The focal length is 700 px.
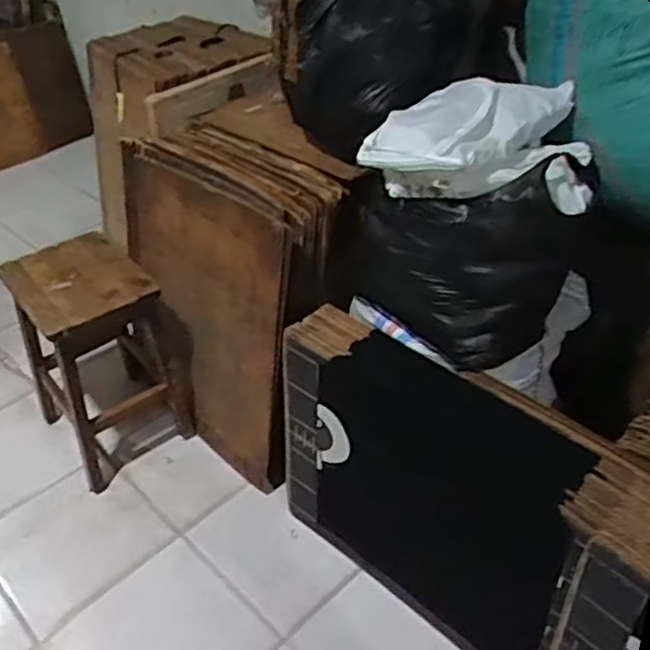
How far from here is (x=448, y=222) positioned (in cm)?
125.9

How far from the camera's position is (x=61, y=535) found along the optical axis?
5.964ft

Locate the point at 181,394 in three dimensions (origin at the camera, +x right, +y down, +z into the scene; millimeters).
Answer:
(-413, 201, 2019)

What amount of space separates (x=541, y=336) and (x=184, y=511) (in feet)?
3.506

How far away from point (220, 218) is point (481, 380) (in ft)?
2.356

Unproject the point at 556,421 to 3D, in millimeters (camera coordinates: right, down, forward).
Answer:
(415, 172, 1257)

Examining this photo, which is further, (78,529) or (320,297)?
(78,529)

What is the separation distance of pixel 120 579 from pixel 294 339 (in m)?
0.805

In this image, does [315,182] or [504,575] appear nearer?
[504,575]

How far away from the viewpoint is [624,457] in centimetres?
119.5

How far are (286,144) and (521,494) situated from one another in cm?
99.4

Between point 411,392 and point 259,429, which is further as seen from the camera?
point 259,429

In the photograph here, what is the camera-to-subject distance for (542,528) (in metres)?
1.341

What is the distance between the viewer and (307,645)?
1591 mm

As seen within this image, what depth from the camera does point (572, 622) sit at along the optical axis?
1.206 m

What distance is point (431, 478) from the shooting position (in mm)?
1462

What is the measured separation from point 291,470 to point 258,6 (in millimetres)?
1697

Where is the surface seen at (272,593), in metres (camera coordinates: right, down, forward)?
(-0.127, 0.650, 1.698)

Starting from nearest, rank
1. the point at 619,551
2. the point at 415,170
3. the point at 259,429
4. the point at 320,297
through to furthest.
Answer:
the point at 619,551 → the point at 415,170 → the point at 320,297 → the point at 259,429

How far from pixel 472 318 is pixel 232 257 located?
0.621 metres

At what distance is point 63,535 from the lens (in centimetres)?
181.9

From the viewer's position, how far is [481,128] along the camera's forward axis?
49.86 inches

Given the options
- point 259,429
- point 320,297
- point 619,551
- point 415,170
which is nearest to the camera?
point 619,551
